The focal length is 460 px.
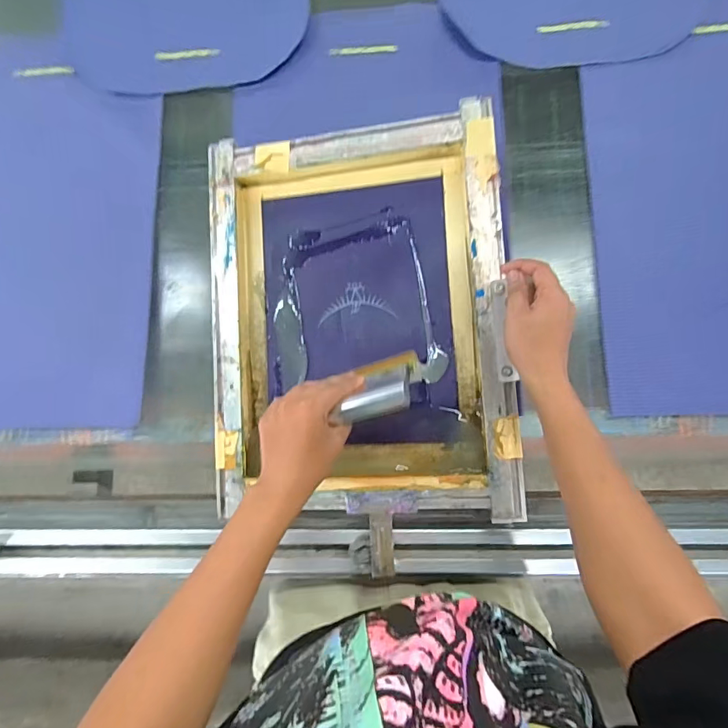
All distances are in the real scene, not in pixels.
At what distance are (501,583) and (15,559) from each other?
2.110 ft

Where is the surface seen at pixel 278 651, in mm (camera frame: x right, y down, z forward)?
(-100, 337, 535)

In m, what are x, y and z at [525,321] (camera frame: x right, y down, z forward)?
(0.162, -0.043, 0.456)

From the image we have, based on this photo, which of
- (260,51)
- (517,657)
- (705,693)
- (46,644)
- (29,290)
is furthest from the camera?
(46,644)

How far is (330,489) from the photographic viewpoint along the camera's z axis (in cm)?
55.8

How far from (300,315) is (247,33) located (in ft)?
1.495

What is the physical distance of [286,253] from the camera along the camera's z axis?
618 mm

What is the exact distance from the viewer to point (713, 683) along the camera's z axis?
28.7cm

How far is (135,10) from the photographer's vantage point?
0.686 metres

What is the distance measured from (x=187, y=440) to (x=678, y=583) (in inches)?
22.34

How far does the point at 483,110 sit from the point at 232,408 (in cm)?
48.6

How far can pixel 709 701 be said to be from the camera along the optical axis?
0.918 ft

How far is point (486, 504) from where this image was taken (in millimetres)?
519

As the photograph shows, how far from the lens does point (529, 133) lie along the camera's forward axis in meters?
0.652

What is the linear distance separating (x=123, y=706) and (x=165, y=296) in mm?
486

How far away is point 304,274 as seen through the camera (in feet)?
1.995

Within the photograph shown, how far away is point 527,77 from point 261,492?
663mm

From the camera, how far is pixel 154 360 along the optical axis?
62.9cm

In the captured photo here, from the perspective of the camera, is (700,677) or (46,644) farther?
(46,644)

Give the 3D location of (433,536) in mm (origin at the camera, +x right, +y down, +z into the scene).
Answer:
(88, 217, 575)

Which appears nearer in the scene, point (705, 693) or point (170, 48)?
point (705, 693)

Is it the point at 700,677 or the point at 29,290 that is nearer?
the point at 700,677

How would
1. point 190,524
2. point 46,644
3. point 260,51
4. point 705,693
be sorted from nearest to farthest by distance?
point 705,693 < point 190,524 < point 260,51 < point 46,644
